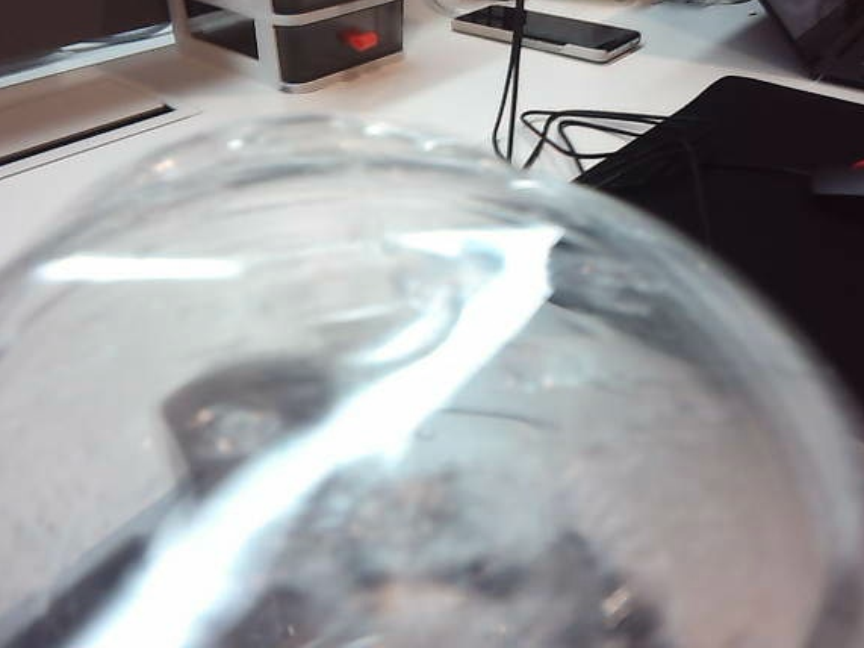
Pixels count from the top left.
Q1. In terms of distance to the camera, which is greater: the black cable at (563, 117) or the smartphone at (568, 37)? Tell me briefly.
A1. I'd go with the smartphone.

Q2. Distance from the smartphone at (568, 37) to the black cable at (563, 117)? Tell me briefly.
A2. roughly 16.3 centimeters

